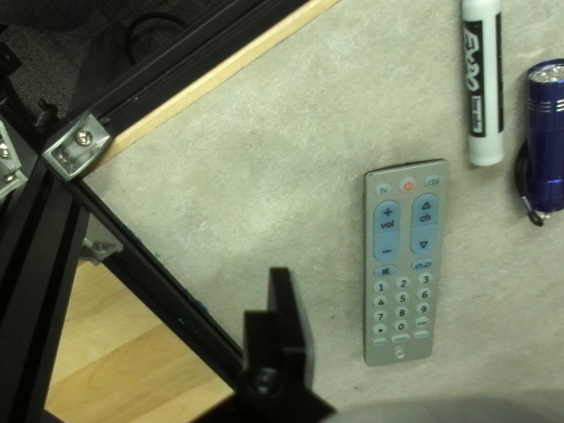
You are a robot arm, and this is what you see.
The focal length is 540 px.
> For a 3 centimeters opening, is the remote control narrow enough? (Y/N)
N
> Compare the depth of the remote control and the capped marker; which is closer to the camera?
the capped marker
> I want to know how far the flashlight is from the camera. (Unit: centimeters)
29 centimeters
